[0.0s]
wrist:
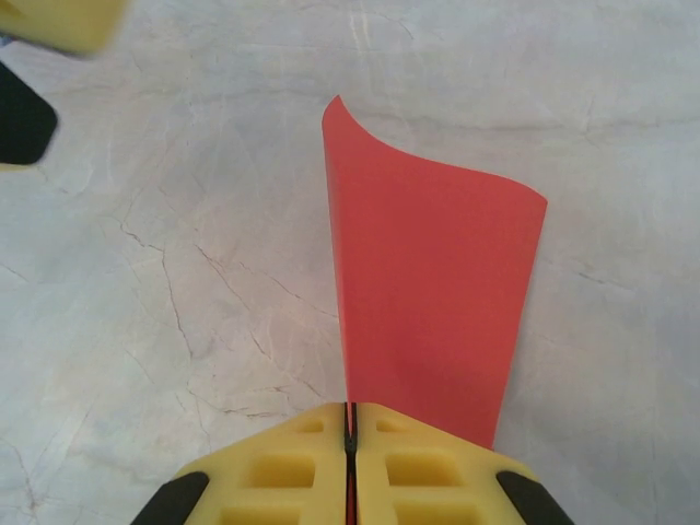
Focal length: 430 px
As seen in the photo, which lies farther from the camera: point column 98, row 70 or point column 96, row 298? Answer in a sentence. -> Point column 98, row 70 is further away.
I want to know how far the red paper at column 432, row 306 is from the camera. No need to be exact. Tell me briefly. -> 0.15 metres from the camera.
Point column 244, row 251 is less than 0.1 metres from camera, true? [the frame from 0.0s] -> No.
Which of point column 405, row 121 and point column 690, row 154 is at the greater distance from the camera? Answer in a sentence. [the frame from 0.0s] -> Point column 405, row 121 sits farther back.
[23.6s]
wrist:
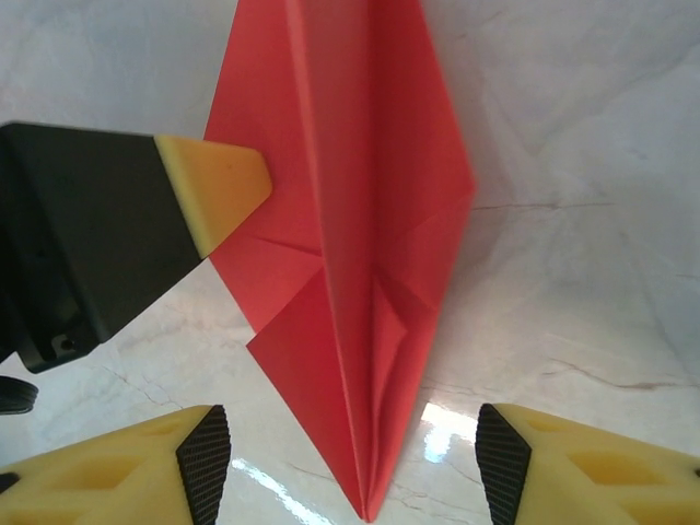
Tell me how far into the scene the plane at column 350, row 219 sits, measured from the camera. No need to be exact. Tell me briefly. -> Roughly 0.13 metres from the viewpoint.
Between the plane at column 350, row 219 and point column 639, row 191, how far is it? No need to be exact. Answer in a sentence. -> My estimate is 0.08 metres.
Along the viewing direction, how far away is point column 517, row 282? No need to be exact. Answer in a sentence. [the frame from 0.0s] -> It's about 0.15 metres away.
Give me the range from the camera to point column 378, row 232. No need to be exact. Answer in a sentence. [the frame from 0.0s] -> I'd estimate 0.17 metres.
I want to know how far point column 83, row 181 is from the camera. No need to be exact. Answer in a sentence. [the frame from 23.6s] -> I'd estimate 0.11 metres.
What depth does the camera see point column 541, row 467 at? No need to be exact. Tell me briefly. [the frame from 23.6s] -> 0.06 metres from the camera.
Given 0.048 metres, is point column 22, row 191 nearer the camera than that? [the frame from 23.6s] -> No.
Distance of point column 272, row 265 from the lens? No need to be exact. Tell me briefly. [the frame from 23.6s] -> Somewhere near 0.16 metres.
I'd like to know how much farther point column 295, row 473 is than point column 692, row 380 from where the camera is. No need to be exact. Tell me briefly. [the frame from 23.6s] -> Approximately 0.07 metres.
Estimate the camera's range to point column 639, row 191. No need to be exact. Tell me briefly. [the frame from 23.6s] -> 0.11 metres, roughly.
